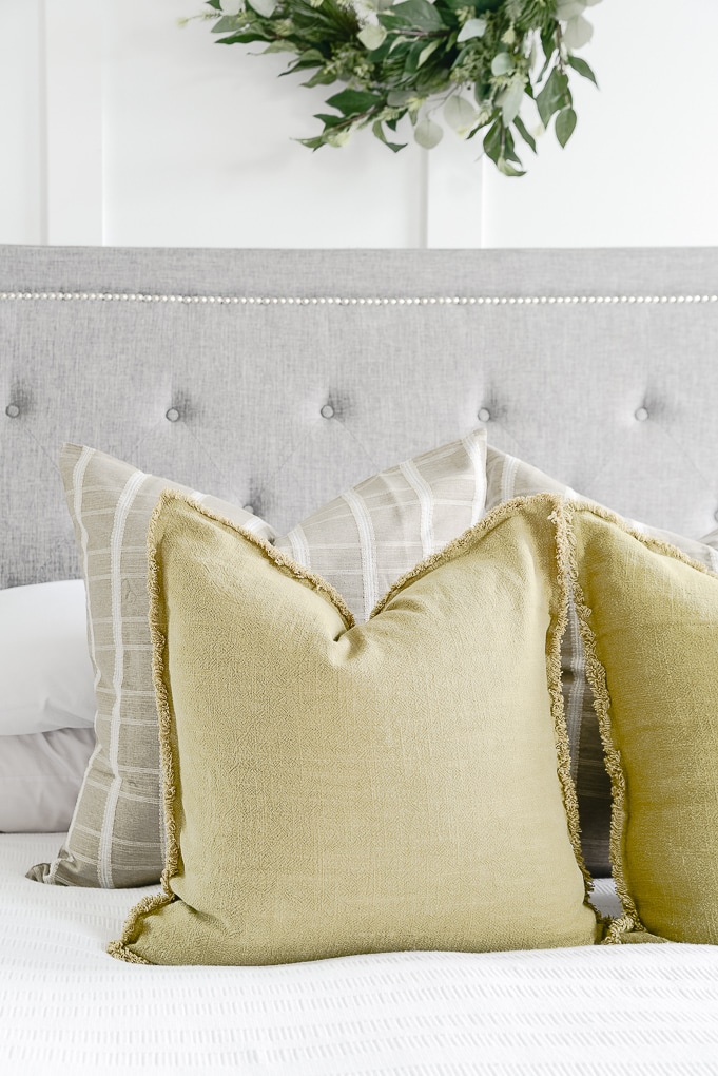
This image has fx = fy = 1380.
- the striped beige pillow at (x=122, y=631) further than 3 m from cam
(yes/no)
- no
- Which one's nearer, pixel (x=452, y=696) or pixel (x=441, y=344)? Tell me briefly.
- That would be pixel (x=452, y=696).
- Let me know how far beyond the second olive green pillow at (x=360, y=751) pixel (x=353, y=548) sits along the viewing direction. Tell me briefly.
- About 0.30 m further away.
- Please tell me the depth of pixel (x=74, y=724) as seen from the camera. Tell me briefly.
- Its depth is about 1.89 m.
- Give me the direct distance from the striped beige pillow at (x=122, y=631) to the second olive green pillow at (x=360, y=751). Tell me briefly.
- The distance is about 0.39 m.
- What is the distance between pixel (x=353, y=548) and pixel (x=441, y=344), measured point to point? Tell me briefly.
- Roughly 0.66 m.
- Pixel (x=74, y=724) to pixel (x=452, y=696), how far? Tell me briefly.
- Somewhere around 0.66 m.
